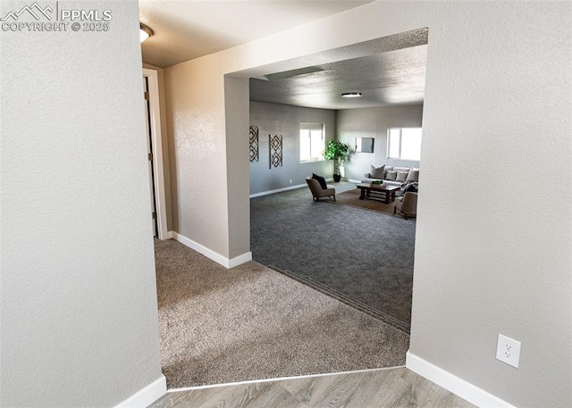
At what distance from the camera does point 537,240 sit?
165 cm

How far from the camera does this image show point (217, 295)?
3.26 metres

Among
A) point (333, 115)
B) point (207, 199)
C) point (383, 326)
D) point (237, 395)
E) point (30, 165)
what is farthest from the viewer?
point (333, 115)

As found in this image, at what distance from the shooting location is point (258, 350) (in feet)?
8.01

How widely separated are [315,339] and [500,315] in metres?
1.27

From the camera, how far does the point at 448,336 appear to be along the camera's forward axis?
80.0 inches

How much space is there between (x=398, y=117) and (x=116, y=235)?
9.57 metres

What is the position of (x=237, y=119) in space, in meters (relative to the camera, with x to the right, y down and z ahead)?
(-0.53, -0.92, 3.73)

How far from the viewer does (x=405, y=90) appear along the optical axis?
255 inches

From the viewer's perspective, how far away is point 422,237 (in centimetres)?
206

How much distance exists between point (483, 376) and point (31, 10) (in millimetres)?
2776

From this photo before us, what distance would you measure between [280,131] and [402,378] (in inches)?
308

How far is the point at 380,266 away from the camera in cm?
414

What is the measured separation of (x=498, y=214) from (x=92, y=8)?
215 centimetres

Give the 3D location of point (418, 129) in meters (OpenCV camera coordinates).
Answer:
(3.73, -2.08, 9.61)

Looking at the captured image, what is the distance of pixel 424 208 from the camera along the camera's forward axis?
6.68 feet

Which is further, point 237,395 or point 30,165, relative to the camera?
point 237,395

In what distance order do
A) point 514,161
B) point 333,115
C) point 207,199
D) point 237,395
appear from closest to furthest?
1. point 514,161
2. point 237,395
3. point 207,199
4. point 333,115

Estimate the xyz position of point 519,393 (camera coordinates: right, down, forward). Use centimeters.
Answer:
(122, 99, 179)

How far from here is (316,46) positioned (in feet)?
8.25

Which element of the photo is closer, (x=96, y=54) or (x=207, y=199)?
(x=96, y=54)

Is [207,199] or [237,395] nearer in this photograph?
[237,395]

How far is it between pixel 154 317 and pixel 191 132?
271 cm
